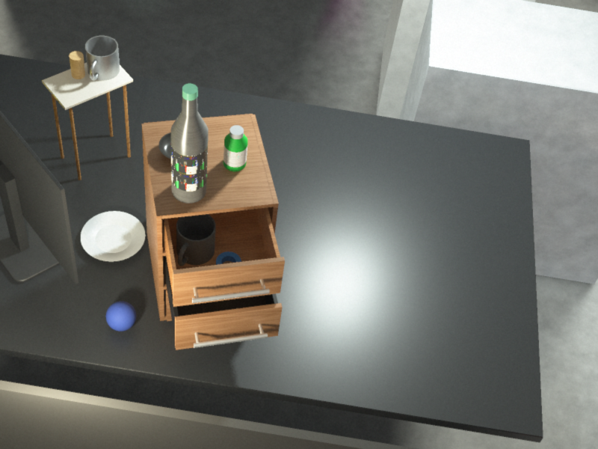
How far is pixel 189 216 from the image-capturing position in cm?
203.5

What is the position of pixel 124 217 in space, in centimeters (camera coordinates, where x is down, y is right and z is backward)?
(-1.9, -46.7, -244.6)

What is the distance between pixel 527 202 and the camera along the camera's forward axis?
8.673 feet

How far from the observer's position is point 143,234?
2.414m

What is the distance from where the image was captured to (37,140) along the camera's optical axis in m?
2.604

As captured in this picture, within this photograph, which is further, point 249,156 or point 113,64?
point 113,64

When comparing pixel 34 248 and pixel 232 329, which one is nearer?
pixel 232 329

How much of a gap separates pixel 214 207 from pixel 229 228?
143 mm

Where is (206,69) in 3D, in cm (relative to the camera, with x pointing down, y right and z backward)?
(-67.6, -40.4, -400.3)

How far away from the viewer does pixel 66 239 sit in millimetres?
2034

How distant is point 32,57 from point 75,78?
1719 millimetres

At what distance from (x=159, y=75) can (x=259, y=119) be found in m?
1.338

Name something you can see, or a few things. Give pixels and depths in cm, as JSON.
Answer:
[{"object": "plate", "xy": [113, 236], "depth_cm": 241.6}, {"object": "cylinder", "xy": [77, 65], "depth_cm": 232.1}]

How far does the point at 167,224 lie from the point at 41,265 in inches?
20.22

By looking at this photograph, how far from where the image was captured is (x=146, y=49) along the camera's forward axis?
404.9cm

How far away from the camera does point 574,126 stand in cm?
287.4

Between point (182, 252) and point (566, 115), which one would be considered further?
point (566, 115)

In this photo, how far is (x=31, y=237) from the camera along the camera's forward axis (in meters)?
2.379
